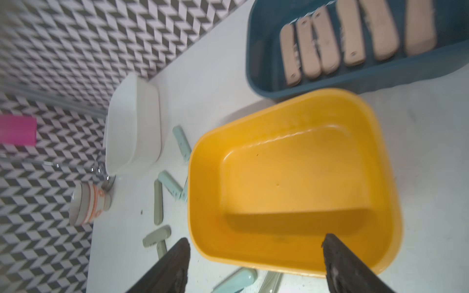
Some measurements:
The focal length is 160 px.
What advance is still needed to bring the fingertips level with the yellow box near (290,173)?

Around 12.7 centimetres.

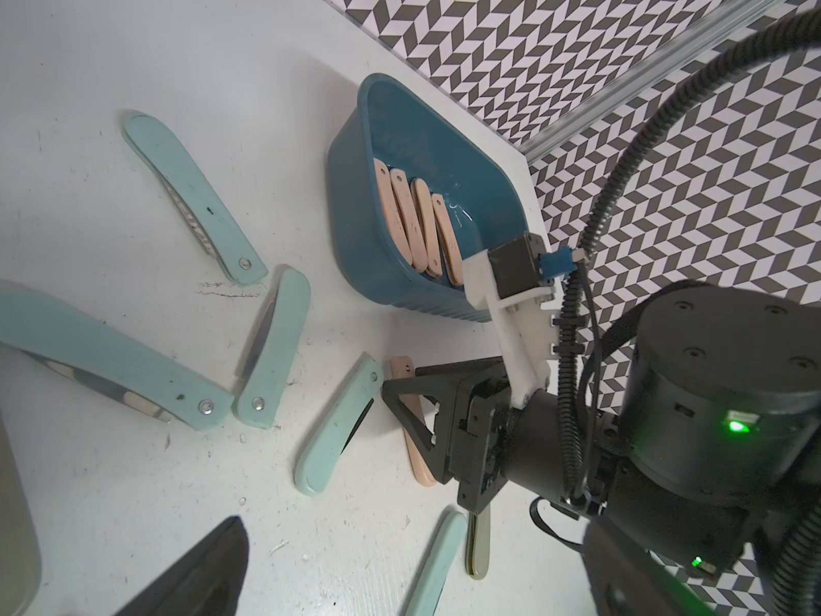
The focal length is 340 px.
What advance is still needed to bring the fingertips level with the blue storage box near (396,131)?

Around 28.9 centimetres.

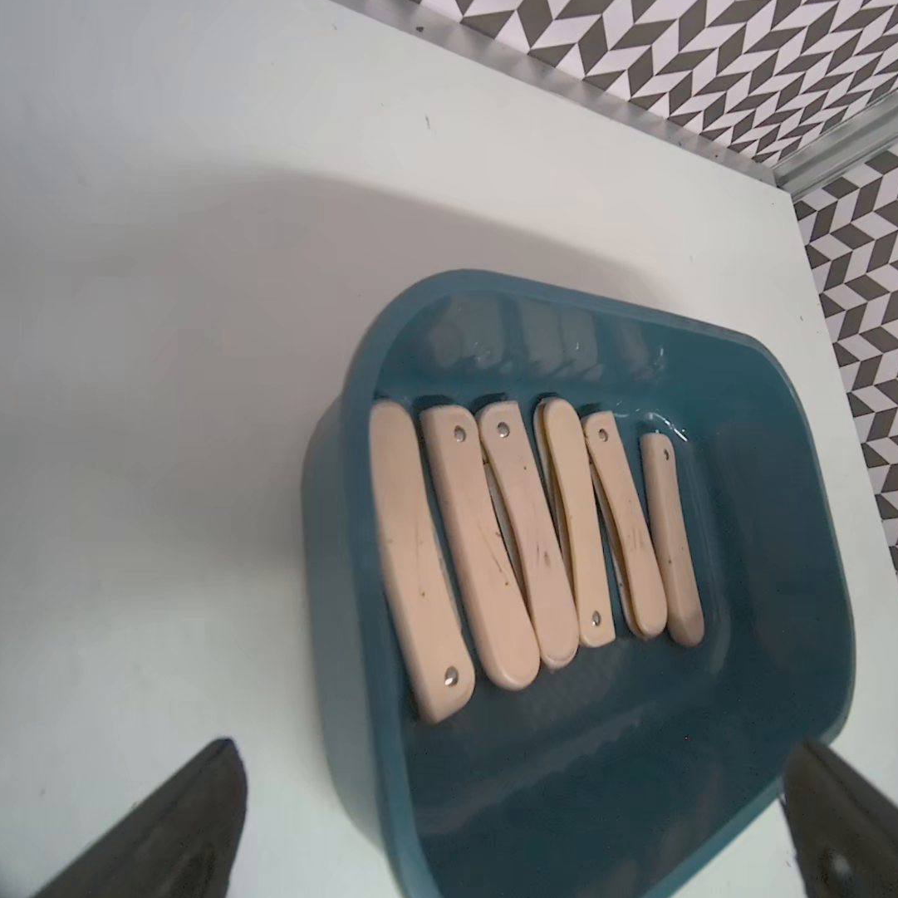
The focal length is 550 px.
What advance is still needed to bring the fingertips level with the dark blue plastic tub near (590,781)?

Around 7.2 centimetres.

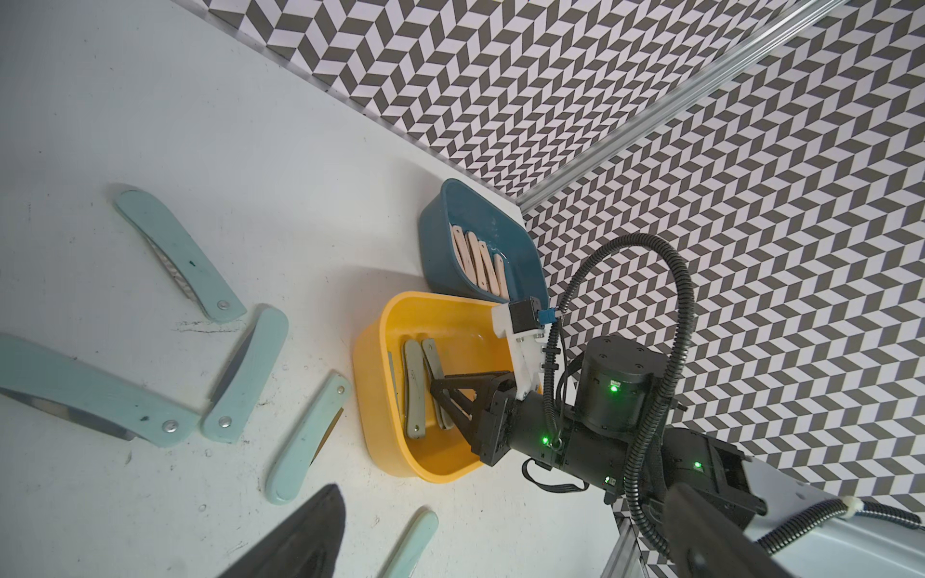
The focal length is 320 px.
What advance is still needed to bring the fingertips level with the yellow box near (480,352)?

Around 33.6 centimetres.

